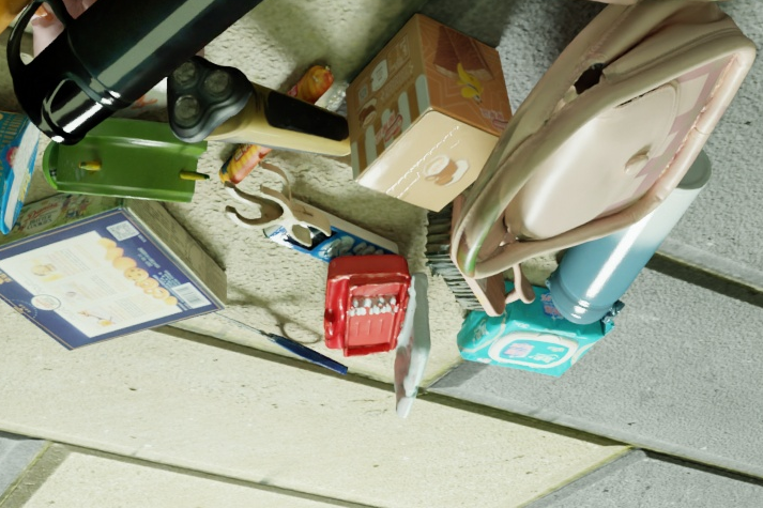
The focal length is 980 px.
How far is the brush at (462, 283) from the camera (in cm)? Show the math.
Edges: (429, 212), (506, 307)
Actual size across the view ≈ 11.0 cm
Size in pixels = √((506 - 429)² + (307 - 212)²) = 122 px
Distance = focal length · actual size / size in pixels = 980 · 11.0 / 122 = 88.4 cm
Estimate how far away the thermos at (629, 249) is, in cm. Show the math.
Edges: (703, 151), (564, 318)
Actual size across the view ≈ 18.8 cm
Size in pixels = √((703 - 564)² + (318 - 151)²) = 217 px
Distance = focal length · actual size / size in pixels = 980 · 18.8 / 217 = 84.9 cm
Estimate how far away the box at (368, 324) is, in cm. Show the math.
Edges: (399, 255), (399, 416)
Actual size across the view ≈ 15.2 cm
Size in pixels = 416 - 255 = 161 px
Distance = focal length · actual size / size in pixels = 980 · 15.2 / 161 = 92.5 cm
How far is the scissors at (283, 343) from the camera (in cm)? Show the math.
Edges: (222, 314), (345, 374)
Actual size across the view ≈ 13.9 cm
Size in pixels = √((345 - 222)² + (374 - 314)²) = 137 px
Distance = focal length · actual size / size in pixels = 980 · 13.9 / 137 = 99.4 cm
